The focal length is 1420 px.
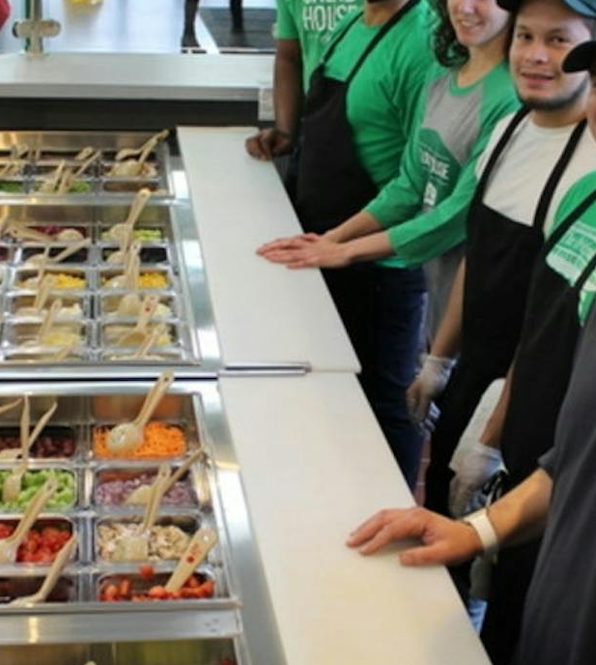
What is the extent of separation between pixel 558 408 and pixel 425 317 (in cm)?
225

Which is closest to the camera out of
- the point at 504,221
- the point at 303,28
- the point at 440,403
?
the point at 504,221

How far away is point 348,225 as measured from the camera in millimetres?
3641

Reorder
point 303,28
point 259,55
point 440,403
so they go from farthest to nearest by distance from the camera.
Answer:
point 259,55, point 303,28, point 440,403

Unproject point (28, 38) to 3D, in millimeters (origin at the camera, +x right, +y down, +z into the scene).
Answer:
(-920, -1004, 4877)

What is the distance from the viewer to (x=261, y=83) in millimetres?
4777

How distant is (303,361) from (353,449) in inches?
16.0

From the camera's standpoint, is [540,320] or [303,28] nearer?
[540,320]

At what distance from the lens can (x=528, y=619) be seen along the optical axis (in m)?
2.06

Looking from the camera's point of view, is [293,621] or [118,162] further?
[118,162]

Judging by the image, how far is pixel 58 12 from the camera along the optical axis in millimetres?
12237

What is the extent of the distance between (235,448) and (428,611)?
63 centimetres

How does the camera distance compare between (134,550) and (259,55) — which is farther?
(259,55)

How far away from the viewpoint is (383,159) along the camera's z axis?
3.99 m

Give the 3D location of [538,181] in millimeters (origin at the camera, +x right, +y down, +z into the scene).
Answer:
(487, -306, 2880)

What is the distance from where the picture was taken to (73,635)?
7.03ft

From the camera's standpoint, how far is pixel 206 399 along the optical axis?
9.35 ft

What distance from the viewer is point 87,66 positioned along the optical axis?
4820 millimetres

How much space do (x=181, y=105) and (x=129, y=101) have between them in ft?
0.62

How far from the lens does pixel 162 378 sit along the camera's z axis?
2869mm

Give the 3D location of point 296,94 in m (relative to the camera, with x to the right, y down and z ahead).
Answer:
(-0.01, -0.76, 4.57)

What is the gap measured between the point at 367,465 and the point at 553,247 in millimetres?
533

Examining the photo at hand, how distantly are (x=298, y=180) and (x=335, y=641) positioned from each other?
250 cm
